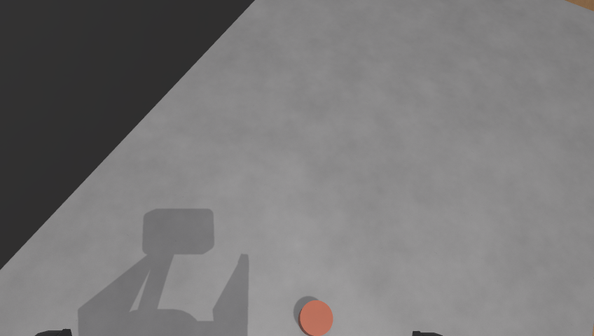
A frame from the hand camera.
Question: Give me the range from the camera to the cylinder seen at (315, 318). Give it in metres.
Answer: The cylinder seen at (315, 318) sits about 0.362 m away.

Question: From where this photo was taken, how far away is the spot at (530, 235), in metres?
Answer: That's 0.451 m.

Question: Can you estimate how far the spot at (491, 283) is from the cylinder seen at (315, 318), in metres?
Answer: 0.221 m or so.

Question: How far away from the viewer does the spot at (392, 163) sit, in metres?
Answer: Depth: 0.486 m.

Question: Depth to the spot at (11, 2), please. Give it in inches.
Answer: The spot at (11, 2) sits about 17.4 in away.

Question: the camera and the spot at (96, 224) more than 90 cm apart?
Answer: No

